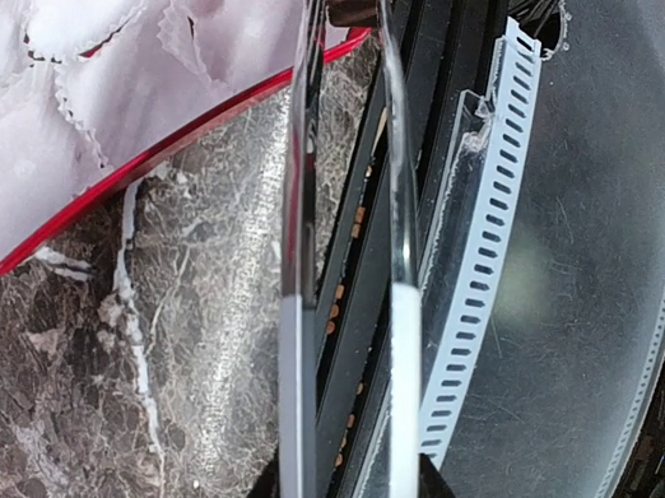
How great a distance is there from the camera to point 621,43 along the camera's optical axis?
329 millimetres

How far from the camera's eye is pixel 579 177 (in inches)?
12.09

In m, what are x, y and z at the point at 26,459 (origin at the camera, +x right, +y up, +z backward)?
(-0.150, -0.103, -0.160)

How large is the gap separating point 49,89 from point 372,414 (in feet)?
0.77

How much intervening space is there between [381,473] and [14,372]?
0.695 feet

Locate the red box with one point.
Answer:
(133, 171)

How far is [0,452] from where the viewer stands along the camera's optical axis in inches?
6.06

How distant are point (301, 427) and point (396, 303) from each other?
0.082ft

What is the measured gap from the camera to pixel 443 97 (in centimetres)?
24.1

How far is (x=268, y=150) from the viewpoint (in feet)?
0.65

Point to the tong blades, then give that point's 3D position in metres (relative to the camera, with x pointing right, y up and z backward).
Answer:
(302, 190), at (-0.005, 0.010, -0.075)

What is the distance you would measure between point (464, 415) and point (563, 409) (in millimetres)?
138

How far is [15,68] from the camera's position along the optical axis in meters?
0.14

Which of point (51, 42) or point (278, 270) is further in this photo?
point (278, 270)

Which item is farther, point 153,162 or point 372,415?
point 372,415

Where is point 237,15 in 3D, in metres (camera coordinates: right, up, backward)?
(-0.041, 0.100, -0.167)

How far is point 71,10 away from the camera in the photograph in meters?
0.14

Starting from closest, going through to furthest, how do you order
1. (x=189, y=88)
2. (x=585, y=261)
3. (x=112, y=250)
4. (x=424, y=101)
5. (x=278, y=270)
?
(x=189, y=88) < (x=112, y=250) < (x=278, y=270) < (x=424, y=101) < (x=585, y=261)

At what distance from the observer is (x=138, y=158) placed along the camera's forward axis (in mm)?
123
